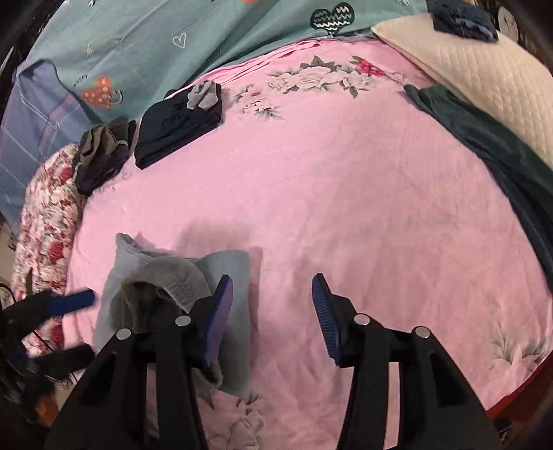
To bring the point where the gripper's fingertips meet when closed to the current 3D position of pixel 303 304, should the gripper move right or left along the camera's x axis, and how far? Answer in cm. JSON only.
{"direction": "right", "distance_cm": 2.5}

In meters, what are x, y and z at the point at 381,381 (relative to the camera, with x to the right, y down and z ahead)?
(0.032, 0.046, 0.044)

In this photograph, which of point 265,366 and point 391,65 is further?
point 391,65

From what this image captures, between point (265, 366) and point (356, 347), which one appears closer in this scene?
point (356, 347)

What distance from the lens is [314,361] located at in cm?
14.2

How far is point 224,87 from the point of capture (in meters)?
0.444

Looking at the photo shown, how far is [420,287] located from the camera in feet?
0.457

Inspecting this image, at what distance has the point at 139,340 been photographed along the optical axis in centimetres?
6.4

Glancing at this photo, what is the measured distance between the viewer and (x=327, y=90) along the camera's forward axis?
314 millimetres

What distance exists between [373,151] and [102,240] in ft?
1.775

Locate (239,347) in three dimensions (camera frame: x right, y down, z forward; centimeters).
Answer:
(-2.9, 10.5, 16.0)

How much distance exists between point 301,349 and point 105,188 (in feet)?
2.127

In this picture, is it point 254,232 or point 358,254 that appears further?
point 254,232

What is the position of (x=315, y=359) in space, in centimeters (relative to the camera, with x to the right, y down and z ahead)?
(3.4, 10.7, 14.3)

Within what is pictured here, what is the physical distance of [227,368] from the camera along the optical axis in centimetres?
15.2

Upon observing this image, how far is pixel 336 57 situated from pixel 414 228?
443 mm

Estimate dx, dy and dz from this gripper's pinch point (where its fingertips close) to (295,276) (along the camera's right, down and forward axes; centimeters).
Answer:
(1.9, 1.0, 5.9)

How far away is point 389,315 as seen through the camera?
139 mm

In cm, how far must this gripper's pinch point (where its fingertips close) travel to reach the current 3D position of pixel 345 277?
7.4

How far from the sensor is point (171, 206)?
311 millimetres

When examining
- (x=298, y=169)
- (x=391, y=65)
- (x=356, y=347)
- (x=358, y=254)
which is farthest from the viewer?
(x=391, y=65)

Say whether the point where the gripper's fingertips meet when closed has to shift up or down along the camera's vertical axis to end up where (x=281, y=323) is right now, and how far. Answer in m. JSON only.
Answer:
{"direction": "down", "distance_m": 0.047}

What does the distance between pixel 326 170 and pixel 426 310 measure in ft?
0.594

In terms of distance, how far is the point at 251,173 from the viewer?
10.86 inches

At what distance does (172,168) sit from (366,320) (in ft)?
1.307

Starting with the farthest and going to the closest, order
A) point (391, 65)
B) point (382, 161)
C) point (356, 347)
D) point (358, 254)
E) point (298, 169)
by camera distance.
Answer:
point (391, 65), point (298, 169), point (382, 161), point (358, 254), point (356, 347)

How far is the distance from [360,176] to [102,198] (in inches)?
25.30
